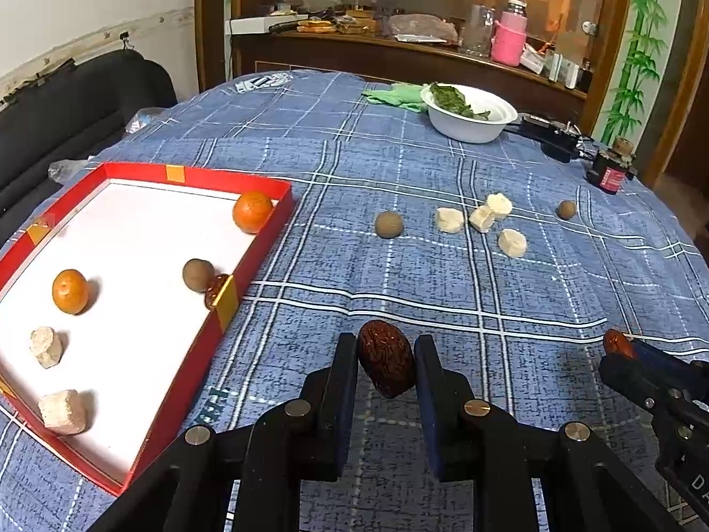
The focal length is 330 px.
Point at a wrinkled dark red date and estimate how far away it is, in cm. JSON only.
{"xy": [383, 348], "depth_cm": 10.7}
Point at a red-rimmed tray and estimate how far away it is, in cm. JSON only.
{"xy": [137, 355], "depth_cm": 16.1}
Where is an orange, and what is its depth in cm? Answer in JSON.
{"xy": [253, 208], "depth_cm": 23.8}
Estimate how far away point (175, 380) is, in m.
0.13
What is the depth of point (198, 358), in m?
0.16
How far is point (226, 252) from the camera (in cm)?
23.7
